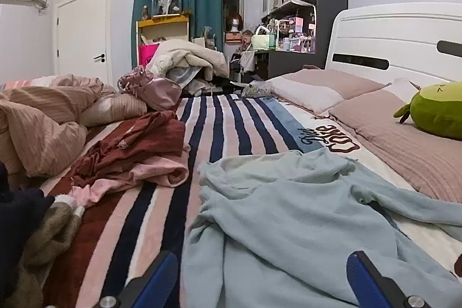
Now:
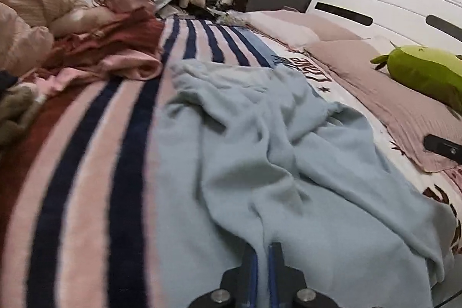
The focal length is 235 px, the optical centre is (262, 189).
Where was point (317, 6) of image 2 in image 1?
[334, 58]
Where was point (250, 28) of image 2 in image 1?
[275, 97]
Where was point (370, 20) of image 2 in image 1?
[386, 62]
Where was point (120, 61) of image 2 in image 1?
[148, 170]
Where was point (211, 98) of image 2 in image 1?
[228, 217]
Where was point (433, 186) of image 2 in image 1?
out of view
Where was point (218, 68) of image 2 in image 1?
[244, 162]
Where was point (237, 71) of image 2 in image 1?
[263, 161]
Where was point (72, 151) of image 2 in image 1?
[115, 274]
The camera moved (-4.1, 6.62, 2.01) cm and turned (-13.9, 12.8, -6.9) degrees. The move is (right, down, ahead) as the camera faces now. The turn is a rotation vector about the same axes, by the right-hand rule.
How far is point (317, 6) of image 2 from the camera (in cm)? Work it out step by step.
Same point in image 1: (334, 58)
Lens distortion: too large to triangulate
Depth ≈ 115.6 cm
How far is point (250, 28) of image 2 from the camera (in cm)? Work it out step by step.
Same point in image 1: (275, 97)
Lens distortion: too large to triangulate
Depth ≈ 101.7 cm
